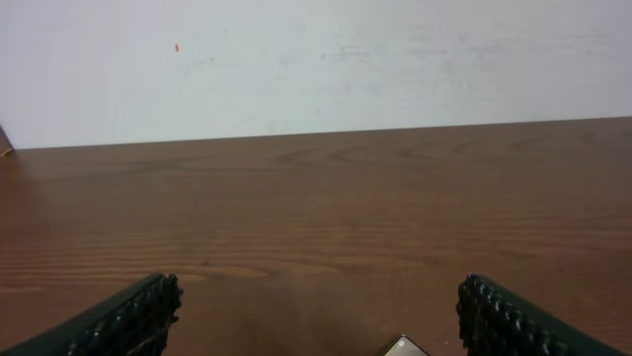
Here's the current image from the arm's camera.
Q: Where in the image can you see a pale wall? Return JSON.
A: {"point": [316, 59]}
